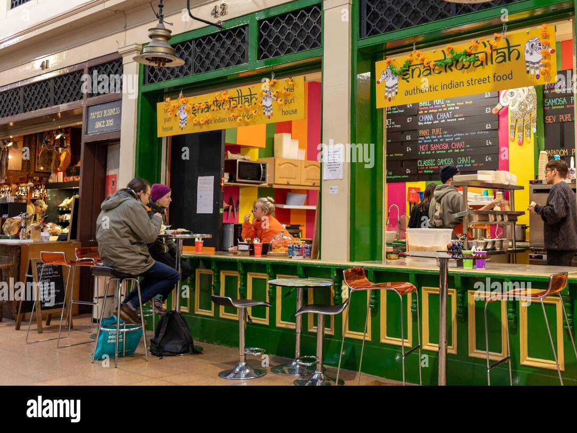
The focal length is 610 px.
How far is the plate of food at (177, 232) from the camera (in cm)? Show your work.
Edges: (160, 231), (191, 231)
True span ≈ 30.0 cm
Span in pixels = 191 − 160 = 31 px
Depth = focal length × true span ÷ span in pixels = 610 × 30.0 ÷ 31 = 590.3 cm
